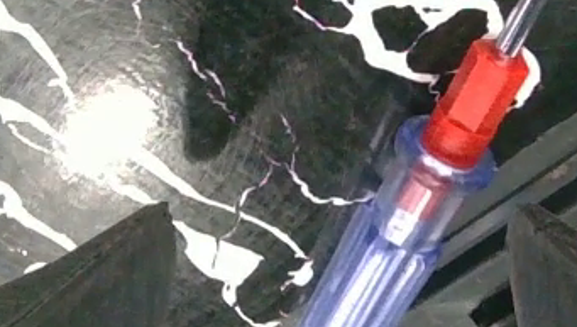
In camera coordinates, the spot at pixel (105, 293) has a depth of 113 mm.
The spot at pixel (266, 33) is at a depth of 142 mm.
The estimated depth of the spot at pixel (325, 39) from the camera is 142 mm.
The spot at pixel (528, 19) has a depth from the camera of 127 mm.
Between the spot at pixel (476, 5) and the spot at pixel (478, 246), the nearer to the camera turns out to be the spot at pixel (476, 5).
The estimated depth of the spot at pixel (100, 4) from the camera is 140 mm.
